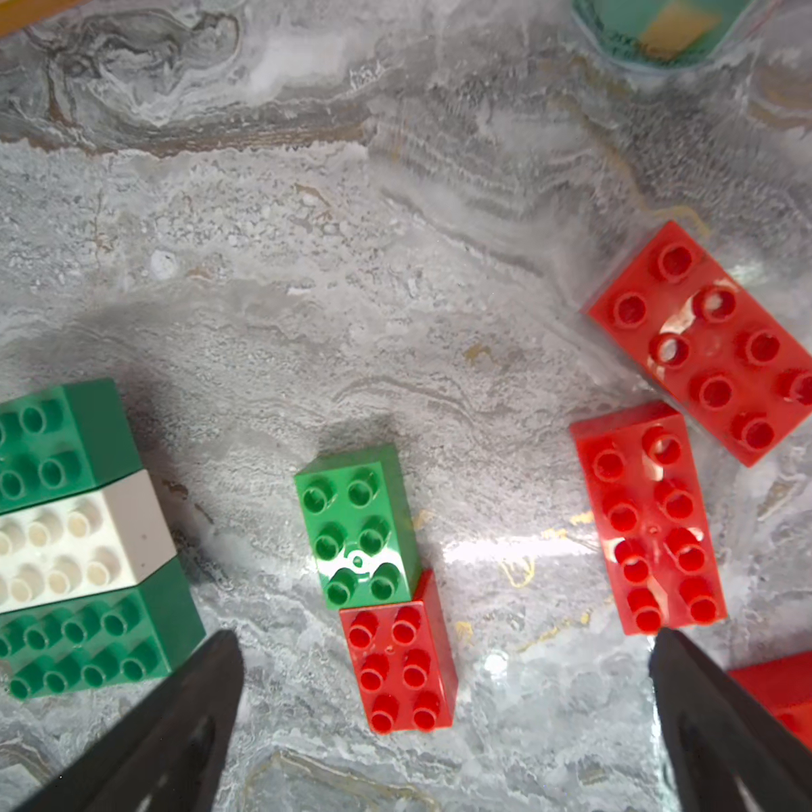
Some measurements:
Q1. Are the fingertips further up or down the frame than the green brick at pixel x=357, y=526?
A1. down

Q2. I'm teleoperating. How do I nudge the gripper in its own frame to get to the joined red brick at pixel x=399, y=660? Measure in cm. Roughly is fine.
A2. 2 cm to the left, 6 cm down, 4 cm forward

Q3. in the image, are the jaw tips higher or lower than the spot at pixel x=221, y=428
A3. lower

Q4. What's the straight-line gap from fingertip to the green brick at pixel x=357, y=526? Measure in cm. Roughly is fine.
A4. 7 cm

